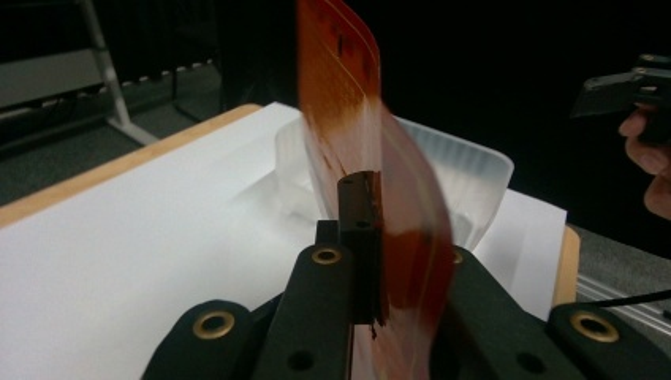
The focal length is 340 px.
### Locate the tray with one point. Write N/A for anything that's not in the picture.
x=475, y=173

